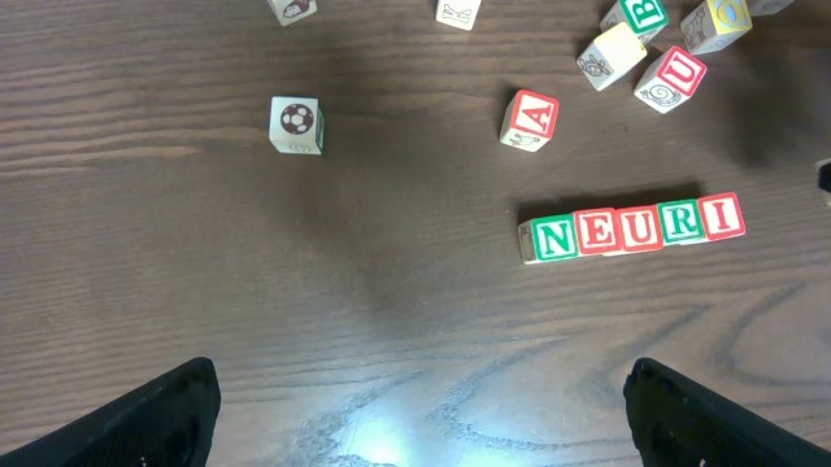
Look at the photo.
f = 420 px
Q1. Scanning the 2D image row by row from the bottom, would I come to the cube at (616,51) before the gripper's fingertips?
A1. no

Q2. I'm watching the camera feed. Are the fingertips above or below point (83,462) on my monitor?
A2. above

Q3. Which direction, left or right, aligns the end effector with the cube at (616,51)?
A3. right

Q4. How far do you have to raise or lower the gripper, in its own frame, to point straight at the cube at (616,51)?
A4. up by 5.8 centimetres

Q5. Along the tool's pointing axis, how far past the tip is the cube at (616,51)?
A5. approx. 25.5 centimetres

